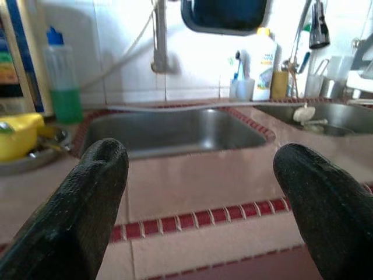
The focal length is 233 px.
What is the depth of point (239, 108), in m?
0.68
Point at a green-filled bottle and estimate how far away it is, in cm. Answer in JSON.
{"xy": [60, 81], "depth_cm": 49.7}
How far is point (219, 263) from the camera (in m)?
0.29
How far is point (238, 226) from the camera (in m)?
0.27
